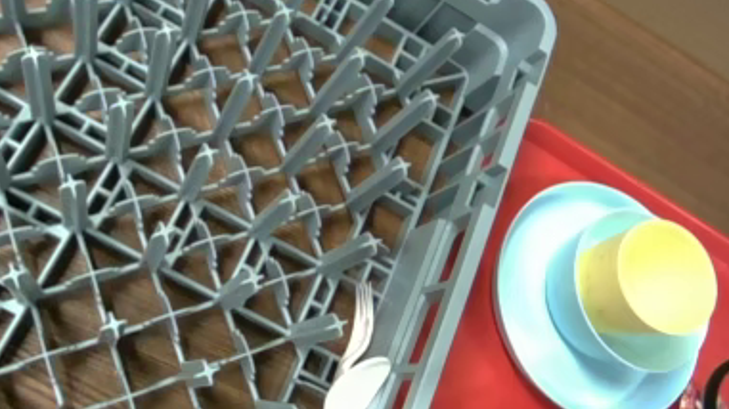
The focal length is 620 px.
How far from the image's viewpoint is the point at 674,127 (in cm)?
61.0

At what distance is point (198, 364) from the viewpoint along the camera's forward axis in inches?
14.21

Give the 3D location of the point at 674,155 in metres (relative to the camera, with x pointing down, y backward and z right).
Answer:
(-0.043, -0.600, 0.272)

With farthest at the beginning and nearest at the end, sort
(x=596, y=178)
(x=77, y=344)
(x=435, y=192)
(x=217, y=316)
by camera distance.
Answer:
(x=596, y=178)
(x=435, y=192)
(x=217, y=316)
(x=77, y=344)

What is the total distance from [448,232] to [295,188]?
109 mm

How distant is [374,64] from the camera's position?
489 mm

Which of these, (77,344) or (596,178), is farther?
(596,178)

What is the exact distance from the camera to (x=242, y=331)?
0.391 metres

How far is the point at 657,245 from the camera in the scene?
432 millimetres

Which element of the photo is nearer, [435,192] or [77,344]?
[77,344]

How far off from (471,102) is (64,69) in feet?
0.981

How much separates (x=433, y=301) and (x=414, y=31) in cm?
23.4

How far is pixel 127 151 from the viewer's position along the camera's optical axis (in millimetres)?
388

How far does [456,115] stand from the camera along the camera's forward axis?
499 millimetres

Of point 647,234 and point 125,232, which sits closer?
point 125,232

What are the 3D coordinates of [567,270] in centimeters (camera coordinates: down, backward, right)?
(4.7, -45.6, 13.9)

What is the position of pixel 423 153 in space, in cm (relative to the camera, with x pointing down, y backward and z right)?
(-3.8, -49.0, 4.3)

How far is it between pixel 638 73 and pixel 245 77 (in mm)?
395

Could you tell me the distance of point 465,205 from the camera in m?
0.396

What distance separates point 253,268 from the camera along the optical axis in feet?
1.331

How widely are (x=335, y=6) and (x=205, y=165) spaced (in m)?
0.193

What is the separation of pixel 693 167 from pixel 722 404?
0.207 metres

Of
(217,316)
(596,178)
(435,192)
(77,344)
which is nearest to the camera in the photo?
(77,344)
